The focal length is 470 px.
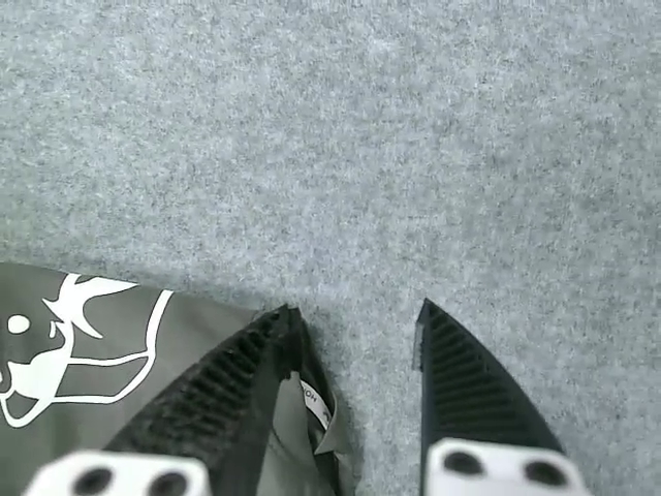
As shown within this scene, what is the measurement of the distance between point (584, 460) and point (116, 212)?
10.99 inches

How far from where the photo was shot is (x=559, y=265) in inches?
9.44

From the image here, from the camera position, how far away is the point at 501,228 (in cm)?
24.2

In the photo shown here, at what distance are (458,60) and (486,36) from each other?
0.018m

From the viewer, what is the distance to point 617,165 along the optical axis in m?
0.236

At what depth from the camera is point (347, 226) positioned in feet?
0.817

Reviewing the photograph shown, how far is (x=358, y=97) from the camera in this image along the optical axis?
24.9cm

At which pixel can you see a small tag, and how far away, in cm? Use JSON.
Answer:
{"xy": [314, 401], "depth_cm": 22.9}

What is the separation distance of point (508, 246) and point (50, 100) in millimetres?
261

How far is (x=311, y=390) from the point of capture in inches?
9.05

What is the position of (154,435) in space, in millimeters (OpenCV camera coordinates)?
(-30, 34, 84)

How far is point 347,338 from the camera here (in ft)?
0.819

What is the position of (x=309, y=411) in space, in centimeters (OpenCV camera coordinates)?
(-0.7, 8.2, 22.7)

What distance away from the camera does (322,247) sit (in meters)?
0.250

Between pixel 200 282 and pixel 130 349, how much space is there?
48mm
